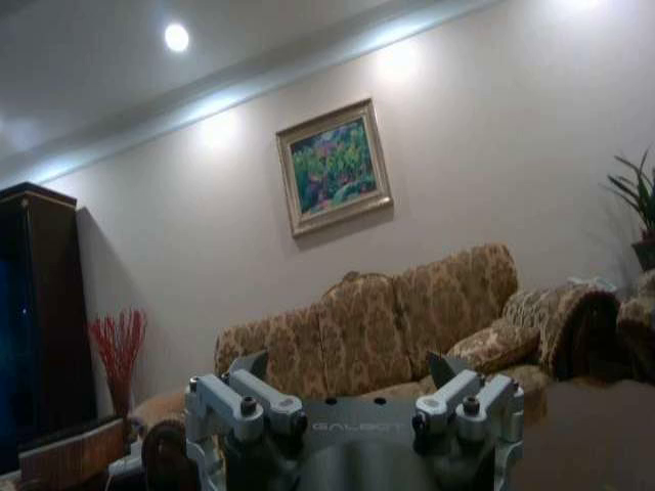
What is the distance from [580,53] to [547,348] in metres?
2.02

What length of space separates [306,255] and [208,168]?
103.4 centimetres

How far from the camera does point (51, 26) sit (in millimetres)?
2099

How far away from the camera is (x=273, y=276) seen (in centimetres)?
267.0

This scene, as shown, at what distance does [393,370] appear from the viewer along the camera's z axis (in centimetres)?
210.2

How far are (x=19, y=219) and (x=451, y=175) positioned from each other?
10.849ft

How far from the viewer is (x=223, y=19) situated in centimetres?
241.1

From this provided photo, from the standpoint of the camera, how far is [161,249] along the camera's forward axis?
2.81 metres

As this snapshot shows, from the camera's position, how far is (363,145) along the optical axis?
8.772 feet

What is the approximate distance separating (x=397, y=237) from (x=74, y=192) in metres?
2.89

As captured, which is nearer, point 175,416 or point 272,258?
point 175,416

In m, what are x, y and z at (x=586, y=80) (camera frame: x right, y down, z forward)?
(1.958, -0.980, 2.503)

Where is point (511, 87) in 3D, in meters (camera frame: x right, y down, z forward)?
(1.417, -0.964, 2.576)

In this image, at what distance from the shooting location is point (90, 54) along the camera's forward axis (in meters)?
2.35

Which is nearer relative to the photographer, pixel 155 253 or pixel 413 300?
pixel 413 300

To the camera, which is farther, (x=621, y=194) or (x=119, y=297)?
(x=119, y=297)

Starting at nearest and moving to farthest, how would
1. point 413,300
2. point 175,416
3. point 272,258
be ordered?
point 175,416, point 413,300, point 272,258

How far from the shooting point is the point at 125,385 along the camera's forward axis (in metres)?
2.55

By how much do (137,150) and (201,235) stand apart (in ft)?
2.84

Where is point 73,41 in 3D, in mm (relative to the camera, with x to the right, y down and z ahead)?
(-1744, -1069, 2229)

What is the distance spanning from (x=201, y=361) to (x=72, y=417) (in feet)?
3.31

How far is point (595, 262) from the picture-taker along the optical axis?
238.6 cm

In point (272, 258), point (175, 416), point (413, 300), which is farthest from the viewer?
point (272, 258)
